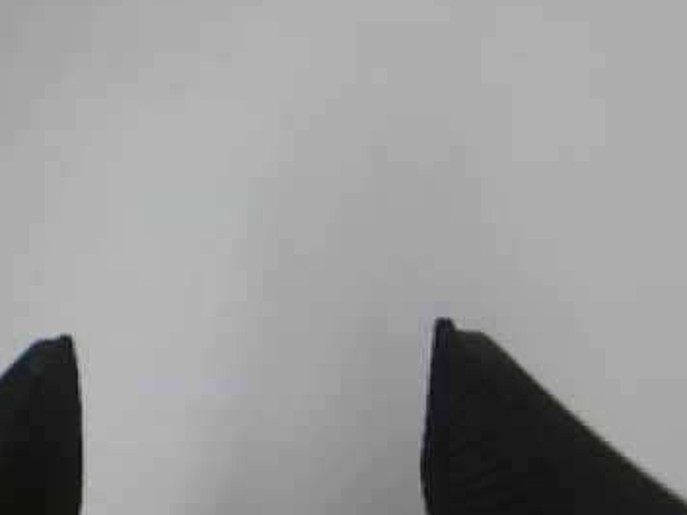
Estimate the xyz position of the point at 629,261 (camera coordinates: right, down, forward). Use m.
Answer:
(0.111, 0.001, 0.386)

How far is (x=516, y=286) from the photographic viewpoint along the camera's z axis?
37.6 cm

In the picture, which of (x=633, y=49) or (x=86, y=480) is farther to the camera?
(x=633, y=49)

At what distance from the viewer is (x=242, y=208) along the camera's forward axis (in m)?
0.387

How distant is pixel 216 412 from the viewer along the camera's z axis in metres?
0.341

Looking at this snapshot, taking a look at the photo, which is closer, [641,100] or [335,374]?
[335,374]

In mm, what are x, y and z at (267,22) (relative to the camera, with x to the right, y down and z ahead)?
(-36, -111, 445)

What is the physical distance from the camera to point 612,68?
1.447 feet

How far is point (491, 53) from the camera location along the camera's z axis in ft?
1.450

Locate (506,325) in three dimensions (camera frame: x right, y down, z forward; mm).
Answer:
(61, 25, 367)

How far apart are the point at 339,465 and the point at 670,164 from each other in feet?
0.636

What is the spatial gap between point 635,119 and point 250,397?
0.691 feet

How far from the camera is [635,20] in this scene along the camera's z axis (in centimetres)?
45.9

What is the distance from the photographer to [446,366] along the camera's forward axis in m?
0.112

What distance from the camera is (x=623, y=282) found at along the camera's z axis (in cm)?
38.1

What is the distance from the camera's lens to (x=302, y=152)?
405 millimetres

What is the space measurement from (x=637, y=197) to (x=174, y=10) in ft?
0.736

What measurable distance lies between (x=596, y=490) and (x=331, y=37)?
37.7cm

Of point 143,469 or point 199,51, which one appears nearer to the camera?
point 143,469

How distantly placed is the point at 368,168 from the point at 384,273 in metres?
0.052

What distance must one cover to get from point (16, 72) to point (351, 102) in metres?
0.151
